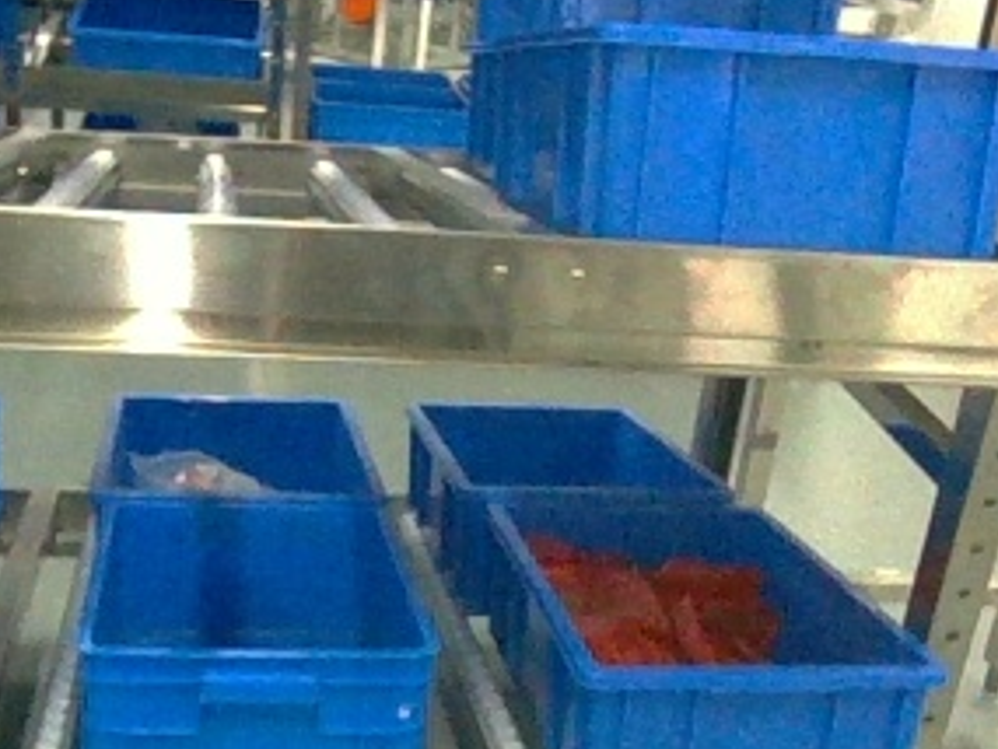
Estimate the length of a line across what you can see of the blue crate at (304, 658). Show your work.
Actual size ≈ 31.3 cm
Edges: (80, 655), (430, 661)
Size in the image = sqrt((430 - 80)^2 + (661 - 655)^2) = 350 px
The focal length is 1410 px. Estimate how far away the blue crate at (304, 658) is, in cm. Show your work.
Distance = focal length * actual size / size in the image = 1410 * 31.3 / 350 = 126.1 cm
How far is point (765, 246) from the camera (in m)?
1.12
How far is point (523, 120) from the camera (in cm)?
134.7
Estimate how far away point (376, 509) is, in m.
1.68
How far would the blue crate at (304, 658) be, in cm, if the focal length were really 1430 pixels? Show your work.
Distance = focal length * actual size / size in the image = 1430 * 31.3 / 350 = 127.9 cm
